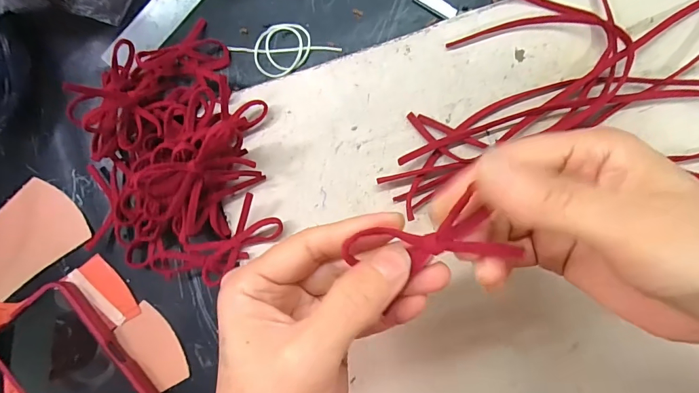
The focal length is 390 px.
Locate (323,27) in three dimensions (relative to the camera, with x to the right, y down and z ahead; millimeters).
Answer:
(-21, -134, 307)

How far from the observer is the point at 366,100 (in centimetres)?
27.8

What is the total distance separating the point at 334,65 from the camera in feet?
0.92

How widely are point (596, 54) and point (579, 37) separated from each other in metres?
0.02

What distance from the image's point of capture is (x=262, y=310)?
0.16 metres

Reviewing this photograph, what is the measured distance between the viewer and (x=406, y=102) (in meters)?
0.27

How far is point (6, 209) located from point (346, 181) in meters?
0.29

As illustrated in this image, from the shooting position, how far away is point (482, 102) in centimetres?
26.9

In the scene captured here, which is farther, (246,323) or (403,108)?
(403,108)

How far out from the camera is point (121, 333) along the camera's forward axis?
31.2 cm

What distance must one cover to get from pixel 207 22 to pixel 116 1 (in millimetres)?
74

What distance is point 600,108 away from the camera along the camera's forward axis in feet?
0.83

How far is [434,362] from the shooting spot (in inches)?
10.54

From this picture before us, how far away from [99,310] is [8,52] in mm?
217

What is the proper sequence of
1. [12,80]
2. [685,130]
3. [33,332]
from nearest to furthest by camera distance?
1. [685,130]
2. [12,80]
3. [33,332]

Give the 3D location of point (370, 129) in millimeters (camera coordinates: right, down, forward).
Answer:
(15, -48, 276)

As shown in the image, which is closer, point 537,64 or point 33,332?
point 537,64

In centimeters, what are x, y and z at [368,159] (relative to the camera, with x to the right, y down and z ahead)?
(1.4, -2.6, 27.6)

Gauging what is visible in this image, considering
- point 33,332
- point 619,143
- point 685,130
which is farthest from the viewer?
point 33,332

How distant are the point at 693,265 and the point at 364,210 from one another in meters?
0.18

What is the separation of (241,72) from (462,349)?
0.27m

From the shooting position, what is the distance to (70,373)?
67.4 centimetres
